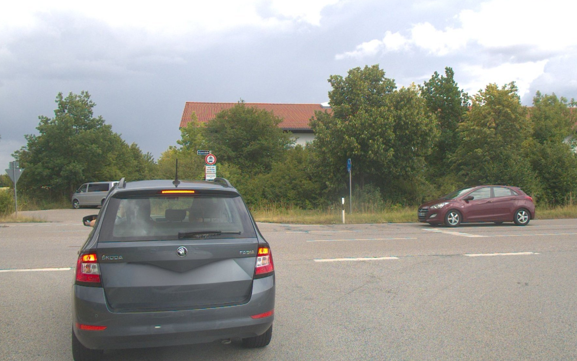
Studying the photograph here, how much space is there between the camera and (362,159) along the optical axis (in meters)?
29.6

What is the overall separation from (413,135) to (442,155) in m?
9.40

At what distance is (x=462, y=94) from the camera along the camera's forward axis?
38.6m

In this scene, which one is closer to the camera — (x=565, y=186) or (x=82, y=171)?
(x=565, y=186)

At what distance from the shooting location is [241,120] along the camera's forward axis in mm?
35997

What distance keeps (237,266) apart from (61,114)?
43439 millimetres

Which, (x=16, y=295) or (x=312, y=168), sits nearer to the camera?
(x=16, y=295)

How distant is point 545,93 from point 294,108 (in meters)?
25.6

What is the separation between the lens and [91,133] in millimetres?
41619

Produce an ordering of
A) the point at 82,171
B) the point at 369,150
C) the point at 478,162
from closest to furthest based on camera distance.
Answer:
the point at 369,150 < the point at 478,162 < the point at 82,171

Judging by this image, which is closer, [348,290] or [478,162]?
[348,290]

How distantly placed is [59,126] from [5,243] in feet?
96.5

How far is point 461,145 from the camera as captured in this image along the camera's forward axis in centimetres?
3320

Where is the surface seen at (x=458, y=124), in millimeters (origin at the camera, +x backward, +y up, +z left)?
(-31890, 3278, -10454)

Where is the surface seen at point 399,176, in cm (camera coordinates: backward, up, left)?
(-3071, 25, -656)

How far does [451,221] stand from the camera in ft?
61.3

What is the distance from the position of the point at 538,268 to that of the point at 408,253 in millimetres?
2616

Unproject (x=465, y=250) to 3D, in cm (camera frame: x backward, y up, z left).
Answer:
(-1084, -139, -367)

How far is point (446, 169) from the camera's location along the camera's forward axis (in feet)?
120

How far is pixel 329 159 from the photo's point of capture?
97.3 feet

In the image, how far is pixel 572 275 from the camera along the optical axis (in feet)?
25.9

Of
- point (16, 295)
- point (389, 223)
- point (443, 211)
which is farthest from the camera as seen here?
point (389, 223)

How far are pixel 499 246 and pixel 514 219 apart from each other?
802 cm
